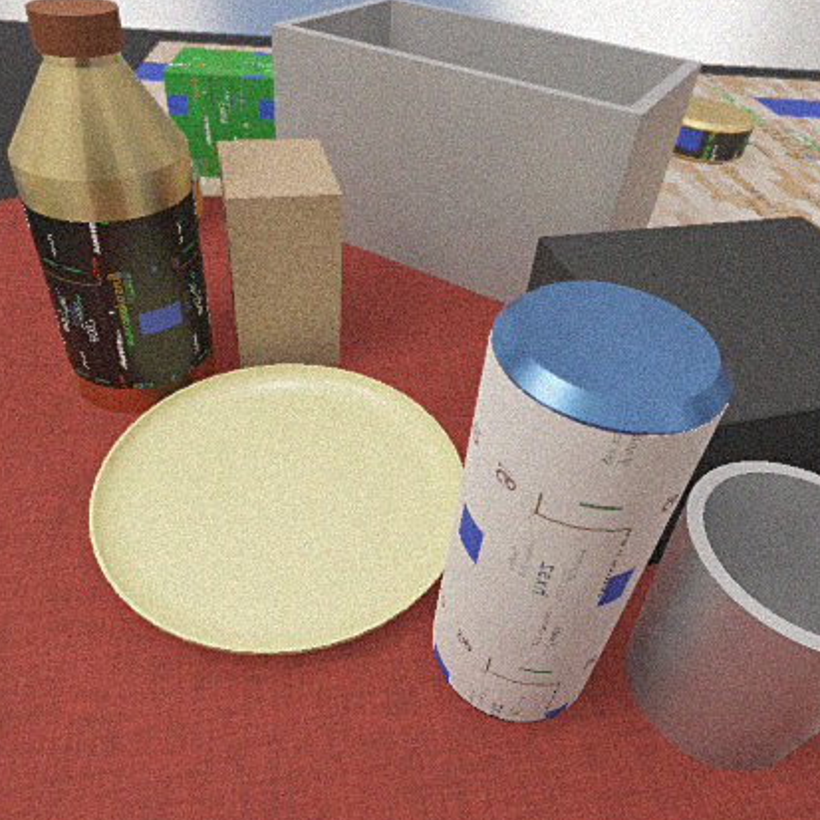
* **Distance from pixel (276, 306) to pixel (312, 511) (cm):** 9.9
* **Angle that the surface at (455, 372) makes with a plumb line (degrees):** 90
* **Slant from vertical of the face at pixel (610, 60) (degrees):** 0
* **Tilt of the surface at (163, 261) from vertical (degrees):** 0
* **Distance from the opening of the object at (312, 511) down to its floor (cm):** 0.9
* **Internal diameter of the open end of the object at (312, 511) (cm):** 14.3
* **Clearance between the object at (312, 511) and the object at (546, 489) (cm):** 0.5
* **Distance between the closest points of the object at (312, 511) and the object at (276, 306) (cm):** 0.8
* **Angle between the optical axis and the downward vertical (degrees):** 48
